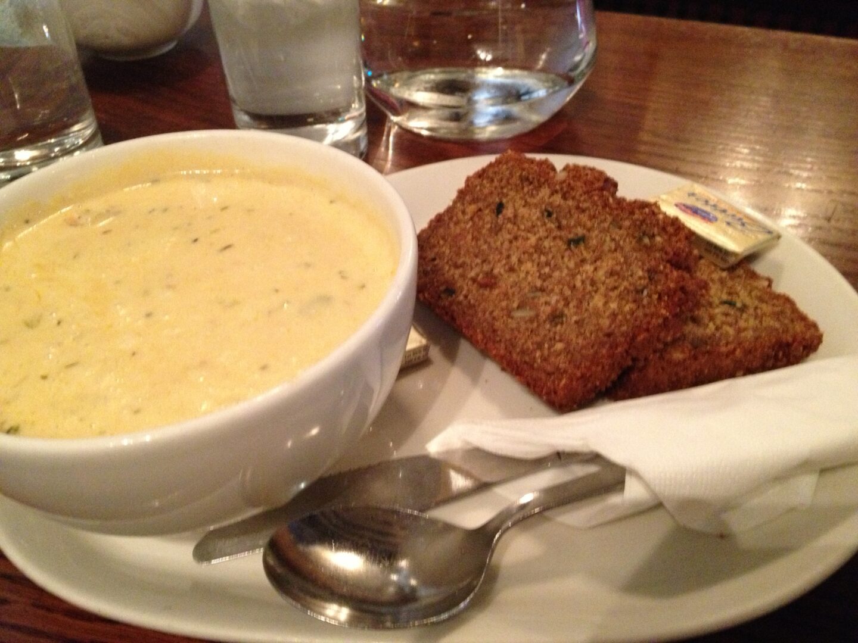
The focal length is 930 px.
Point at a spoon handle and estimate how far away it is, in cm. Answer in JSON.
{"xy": [557, 496], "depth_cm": 25.9}
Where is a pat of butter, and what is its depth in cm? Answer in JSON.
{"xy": [718, 224], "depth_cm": 35.0}
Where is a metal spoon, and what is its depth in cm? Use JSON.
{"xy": [399, 558], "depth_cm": 25.2}
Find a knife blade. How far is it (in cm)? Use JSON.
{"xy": [374, 489], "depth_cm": 27.0}
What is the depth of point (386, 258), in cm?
28.3
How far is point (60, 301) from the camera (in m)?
0.272
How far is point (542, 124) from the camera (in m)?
0.472
